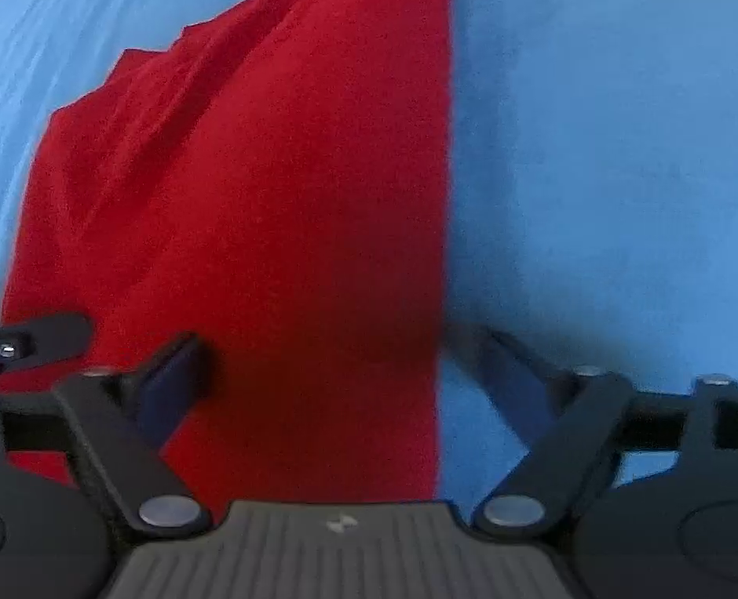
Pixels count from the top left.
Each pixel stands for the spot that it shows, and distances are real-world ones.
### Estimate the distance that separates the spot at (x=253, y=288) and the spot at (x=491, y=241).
Around 6.5 cm.

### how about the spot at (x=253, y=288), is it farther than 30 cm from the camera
Nope.

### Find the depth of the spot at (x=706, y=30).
Around 14.0 cm.

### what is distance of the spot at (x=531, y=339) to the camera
Around 14.6 cm.

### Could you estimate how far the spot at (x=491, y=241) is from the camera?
Around 15.8 cm.

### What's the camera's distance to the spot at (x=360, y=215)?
Around 14.9 cm.

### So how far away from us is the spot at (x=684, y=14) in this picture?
Around 14.4 cm.

